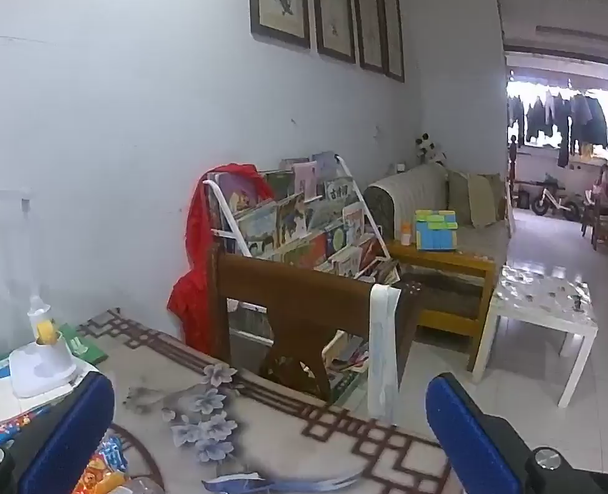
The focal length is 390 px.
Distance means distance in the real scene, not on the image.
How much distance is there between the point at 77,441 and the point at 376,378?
53.8cm

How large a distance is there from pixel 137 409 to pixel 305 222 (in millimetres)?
1043

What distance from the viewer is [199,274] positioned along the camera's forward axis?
1160 millimetres

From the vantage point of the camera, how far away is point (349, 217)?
1.74 m

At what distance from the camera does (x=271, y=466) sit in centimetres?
46.9

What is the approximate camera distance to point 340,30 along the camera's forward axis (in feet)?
6.04

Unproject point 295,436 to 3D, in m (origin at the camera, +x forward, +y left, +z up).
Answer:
(0.527, 0.009, -0.281)

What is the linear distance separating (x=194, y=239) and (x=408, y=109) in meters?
2.52

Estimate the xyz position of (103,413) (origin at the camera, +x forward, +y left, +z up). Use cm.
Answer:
(9.3, 5.8, -4.8)

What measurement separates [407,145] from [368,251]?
5.391 feet

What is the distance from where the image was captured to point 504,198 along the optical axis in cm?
305.2

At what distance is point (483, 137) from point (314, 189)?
7.685 ft

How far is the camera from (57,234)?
2.604 ft

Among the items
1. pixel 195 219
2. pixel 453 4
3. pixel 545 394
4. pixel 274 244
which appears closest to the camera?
pixel 195 219

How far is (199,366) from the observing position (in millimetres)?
698

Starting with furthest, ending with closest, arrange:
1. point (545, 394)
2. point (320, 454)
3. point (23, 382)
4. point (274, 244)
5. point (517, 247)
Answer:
point (517, 247) → point (545, 394) → point (274, 244) → point (23, 382) → point (320, 454)

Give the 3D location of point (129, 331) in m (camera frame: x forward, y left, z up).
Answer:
(0.824, 0.409, -0.195)

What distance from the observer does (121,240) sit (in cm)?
96.5

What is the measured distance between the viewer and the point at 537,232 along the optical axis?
13.581 ft

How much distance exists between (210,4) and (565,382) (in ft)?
7.62

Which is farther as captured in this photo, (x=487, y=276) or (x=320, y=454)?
(x=487, y=276)

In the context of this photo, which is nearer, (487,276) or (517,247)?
(487,276)

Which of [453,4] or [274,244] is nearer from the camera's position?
[274,244]
